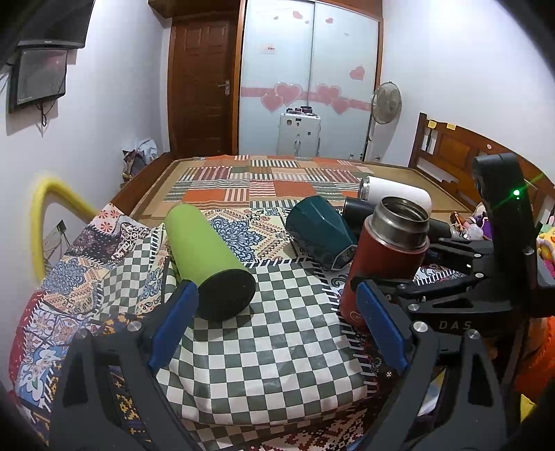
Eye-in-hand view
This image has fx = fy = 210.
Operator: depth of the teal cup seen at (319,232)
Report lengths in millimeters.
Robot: I'd say 253 mm.
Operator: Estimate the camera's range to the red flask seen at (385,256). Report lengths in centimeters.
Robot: It's about 14.1 cm away.
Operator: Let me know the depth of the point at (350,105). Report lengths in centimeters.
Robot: Close to 196.8 cm.
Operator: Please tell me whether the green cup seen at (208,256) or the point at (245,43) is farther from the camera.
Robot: The point at (245,43) sits farther back.
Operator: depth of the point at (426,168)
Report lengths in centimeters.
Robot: Roughly 141.4 cm from the viewpoint.
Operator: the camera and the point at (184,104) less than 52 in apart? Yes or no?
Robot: no
